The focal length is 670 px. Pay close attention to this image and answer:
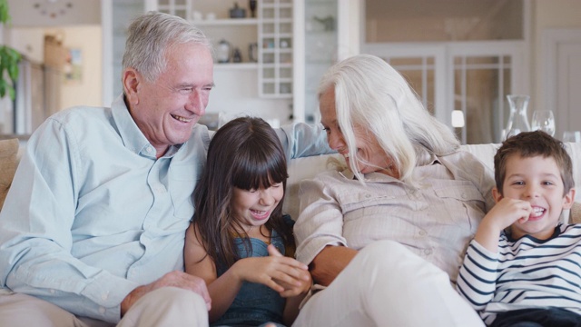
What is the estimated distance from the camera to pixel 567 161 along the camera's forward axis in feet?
5.32

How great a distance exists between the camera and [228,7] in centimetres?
700

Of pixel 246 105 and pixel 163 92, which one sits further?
pixel 246 105

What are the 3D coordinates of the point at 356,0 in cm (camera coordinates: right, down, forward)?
(69, -171, 704)

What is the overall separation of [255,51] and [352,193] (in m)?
5.16

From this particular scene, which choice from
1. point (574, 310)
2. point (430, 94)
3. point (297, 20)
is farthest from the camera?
point (430, 94)

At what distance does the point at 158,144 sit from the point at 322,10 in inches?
196

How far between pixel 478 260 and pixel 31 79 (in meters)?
8.41

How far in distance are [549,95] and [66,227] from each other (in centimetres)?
671

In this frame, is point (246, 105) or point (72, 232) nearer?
point (72, 232)

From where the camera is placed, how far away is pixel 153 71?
177 cm

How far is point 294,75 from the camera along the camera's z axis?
6.53m

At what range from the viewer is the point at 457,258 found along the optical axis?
5.43 ft

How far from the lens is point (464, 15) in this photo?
7941mm

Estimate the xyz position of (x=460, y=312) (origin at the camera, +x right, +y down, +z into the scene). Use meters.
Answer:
(0.30, 0.26, 1.16)

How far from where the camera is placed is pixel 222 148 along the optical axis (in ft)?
5.80

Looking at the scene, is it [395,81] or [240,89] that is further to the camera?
[240,89]

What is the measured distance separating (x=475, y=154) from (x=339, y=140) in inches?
19.2

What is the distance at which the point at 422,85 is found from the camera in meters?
7.64

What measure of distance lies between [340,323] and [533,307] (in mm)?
441

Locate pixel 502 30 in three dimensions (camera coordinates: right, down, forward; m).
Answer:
(2.48, -1.55, 7.82)

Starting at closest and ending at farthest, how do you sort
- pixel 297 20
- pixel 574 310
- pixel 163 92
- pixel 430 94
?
pixel 574 310 < pixel 163 92 < pixel 297 20 < pixel 430 94

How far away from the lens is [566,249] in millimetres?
1544
